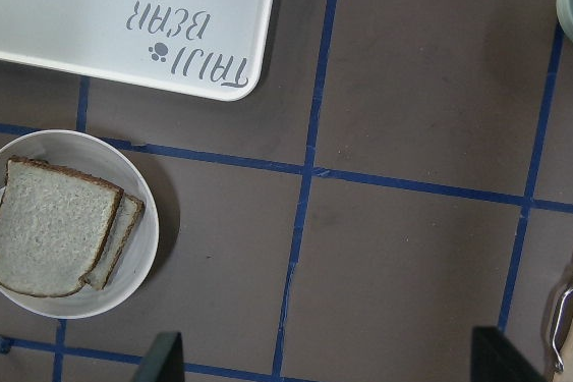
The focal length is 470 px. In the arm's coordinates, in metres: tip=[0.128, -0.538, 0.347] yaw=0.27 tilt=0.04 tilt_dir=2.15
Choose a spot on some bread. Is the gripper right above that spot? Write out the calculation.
Bread: at (57, 210)
Where the gripper would land: (305, 206)
Gap right in the picture ≈ -0.251 m
Gap up in the picture ≈ 0.003 m
Picture right, in the arm's axes = (cos(yaw), sin(yaw)) = (cos(0.27), sin(0.27)) = (0.964, 0.267)
Picture up, in the arm's axes = (-sin(yaw), cos(yaw)) = (-0.267, 0.964)
Move = gap right · picture right + gap up · picture up = -0.251 · (0.964, 0.267) + 0.003 · (-0.267, 0.964) = (-0.243, -0.064) m
Target = tip + move = (0.128, -0.538) + (-0.243, -0.064) = (-0.115, -0.602) m
Length of the move = √((-0.243)² + (-0.064)²) = 0.251 m
Lined up (within 0.02 m)? 0.251 ≥ 0.02, so no
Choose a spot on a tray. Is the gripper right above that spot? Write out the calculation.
Tray: at (155, 6)
Where the gripper would land: (305, 206)
Gap right in the picture ≈ -0.152 m
Gap up in the picture ≈ 0.210 m
Picture right, in the arm's axes = (cos(yaw), sin(yaw)) = (cos(0.27), sin(0.27)) = (0.964, 0.267)
Picture up, in the arm's axes = (-sin(yaw), cos(yaw)) = (-0.267, 0.964)
Move = gap right · picture right + gap up · picture up = -0.152 · (0.964, 0.267) + 0.210 · (-0.267, 0.964) = (-0.203, 0.162) m
Target = tip + move = (0.128, -0.538) + (-0.203, 0.162) = (-0.075, -0.376) m
Length of the move = √((-0.203)² + 0.162²) = 0.260 m
Lined up (within 0.02 m)? 0.260 ≥ 0.02, so no
